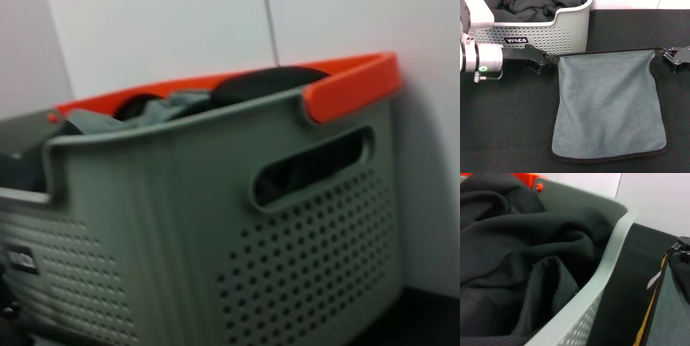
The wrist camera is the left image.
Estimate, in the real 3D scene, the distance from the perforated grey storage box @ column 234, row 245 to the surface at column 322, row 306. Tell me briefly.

I get 9.4cm.

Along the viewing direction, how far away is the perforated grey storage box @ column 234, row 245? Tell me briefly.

About 32.9cm.

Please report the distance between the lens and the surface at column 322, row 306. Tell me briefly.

The camera is 38.6cm from the surface at column 322, row 306.

